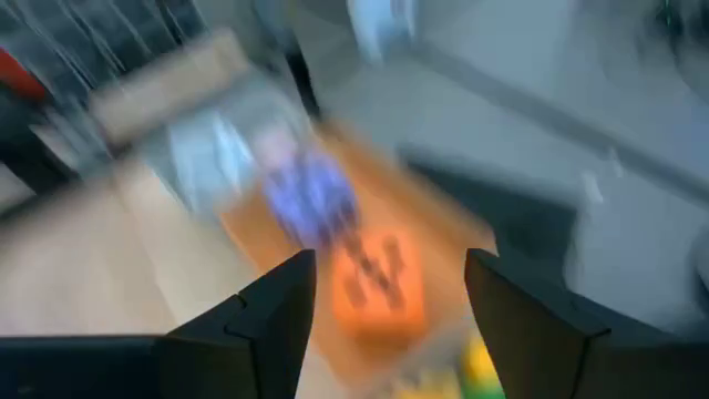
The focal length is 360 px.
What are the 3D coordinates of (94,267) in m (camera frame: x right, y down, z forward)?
(-0.330, 0.084, 0.449)

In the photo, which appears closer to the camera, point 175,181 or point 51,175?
point 175,181

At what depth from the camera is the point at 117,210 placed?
49.9 cm

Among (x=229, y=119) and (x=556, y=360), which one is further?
(x=229, y=119)

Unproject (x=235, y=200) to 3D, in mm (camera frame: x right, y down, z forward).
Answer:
(-141, -1, 421)

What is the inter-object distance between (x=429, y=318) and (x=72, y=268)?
44.8 centimetres

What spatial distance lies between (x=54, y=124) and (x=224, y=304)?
26.15 inches

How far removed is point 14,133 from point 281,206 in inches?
15.31

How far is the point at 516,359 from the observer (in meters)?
0.078

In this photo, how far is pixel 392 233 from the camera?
32.4 centimetres

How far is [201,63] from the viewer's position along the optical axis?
670 mm

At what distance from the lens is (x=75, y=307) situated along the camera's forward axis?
0.420m

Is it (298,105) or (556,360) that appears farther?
(298,105)

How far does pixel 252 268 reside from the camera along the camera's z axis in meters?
0.417

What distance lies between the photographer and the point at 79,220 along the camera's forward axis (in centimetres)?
49.8

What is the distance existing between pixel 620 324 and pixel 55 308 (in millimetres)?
553

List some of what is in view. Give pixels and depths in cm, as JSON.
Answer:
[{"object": "dice", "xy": [377, 278], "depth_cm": 30.1}]

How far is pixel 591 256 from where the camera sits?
40.5 centimetres
